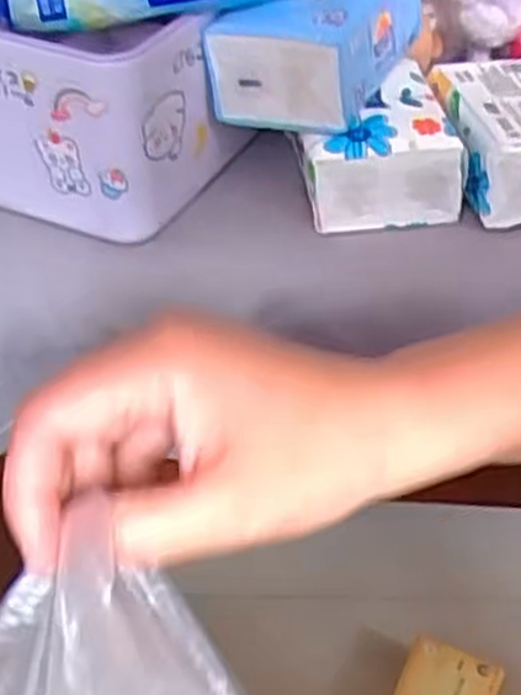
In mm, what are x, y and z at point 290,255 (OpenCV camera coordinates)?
(19, -56, 581)

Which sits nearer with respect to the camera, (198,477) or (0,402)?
(198,477)

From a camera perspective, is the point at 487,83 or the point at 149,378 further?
the point at 487,83

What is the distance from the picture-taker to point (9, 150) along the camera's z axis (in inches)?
22.17

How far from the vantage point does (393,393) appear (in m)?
0.304

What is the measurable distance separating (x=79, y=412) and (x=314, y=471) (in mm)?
74

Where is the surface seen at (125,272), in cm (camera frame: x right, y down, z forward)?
(-8.0, -4.4, 56.7)

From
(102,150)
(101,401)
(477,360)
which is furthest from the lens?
(102,150)

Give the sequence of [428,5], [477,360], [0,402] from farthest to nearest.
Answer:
[428,5], [0,402], [477,360]

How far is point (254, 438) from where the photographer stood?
284 mm

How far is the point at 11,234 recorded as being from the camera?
1.935 ft

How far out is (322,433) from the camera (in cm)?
28.9

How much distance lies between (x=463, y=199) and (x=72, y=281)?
248 millimetres

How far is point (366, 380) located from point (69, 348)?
0.311 meters

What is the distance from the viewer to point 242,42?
54.4 centimetres

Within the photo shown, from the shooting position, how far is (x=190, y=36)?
0.538 m

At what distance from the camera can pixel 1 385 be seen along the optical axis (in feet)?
1.962

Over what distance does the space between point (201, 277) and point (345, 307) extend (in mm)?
91

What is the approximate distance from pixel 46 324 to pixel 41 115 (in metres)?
0.123

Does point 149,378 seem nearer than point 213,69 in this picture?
Yes

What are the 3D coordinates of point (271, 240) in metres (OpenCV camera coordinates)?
(0.008, -0.066, 0.585)

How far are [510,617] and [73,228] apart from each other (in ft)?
2.177

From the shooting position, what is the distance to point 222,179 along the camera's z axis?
612 millimetres
